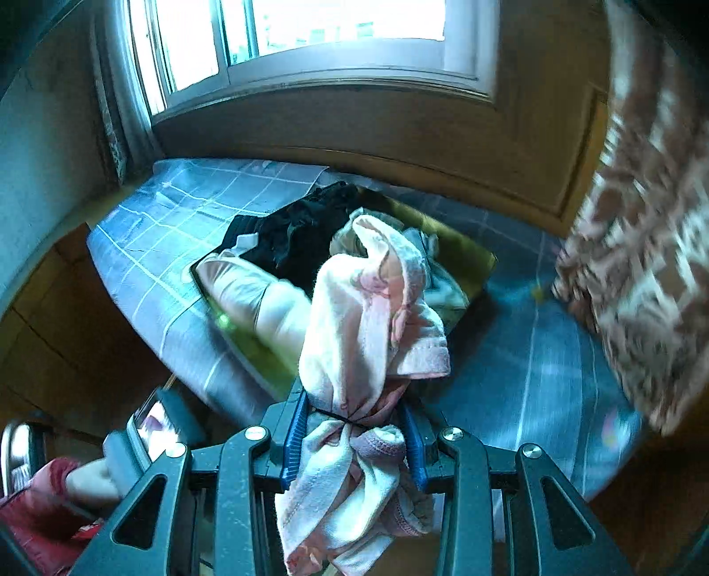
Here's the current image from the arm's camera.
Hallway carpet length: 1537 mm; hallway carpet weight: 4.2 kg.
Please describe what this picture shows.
A two-jawed gripper holds a bundled pink and white cloth above a box of fabric items, which rests on a surface with a blue checked cover near a window.
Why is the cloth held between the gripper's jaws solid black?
It is not black; it is pink and white.
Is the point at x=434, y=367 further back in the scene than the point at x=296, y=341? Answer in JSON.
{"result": false}
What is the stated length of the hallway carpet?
1537 mm.
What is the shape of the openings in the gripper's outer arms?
Roughly triangular.
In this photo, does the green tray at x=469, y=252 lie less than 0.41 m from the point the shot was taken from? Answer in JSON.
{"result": true}
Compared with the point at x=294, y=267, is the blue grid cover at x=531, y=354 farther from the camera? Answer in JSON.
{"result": false}
